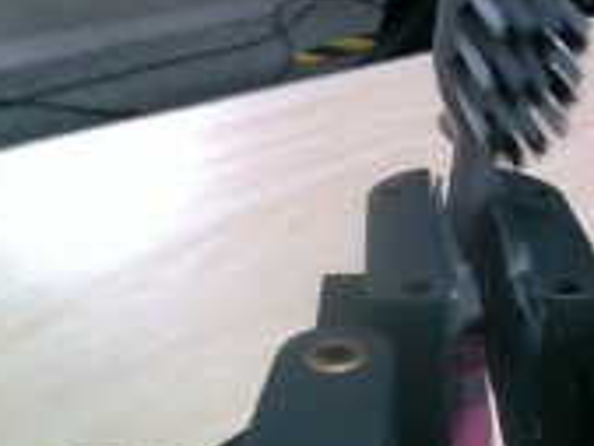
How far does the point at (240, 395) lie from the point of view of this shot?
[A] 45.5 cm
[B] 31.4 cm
[B]
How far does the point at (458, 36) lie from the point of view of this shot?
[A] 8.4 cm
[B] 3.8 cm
[A]
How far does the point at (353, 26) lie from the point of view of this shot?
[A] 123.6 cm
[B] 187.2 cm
[B]
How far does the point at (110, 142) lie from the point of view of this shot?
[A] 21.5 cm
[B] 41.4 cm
[B]
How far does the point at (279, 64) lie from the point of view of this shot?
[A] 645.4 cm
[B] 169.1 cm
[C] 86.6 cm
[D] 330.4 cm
[B]
